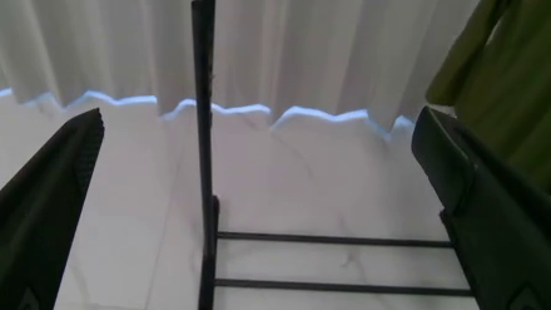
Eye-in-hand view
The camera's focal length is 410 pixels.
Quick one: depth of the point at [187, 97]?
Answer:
Seen from the camera, the point at [187, 97] lies at a depth of 1.557 m.
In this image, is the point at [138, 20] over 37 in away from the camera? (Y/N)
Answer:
Y
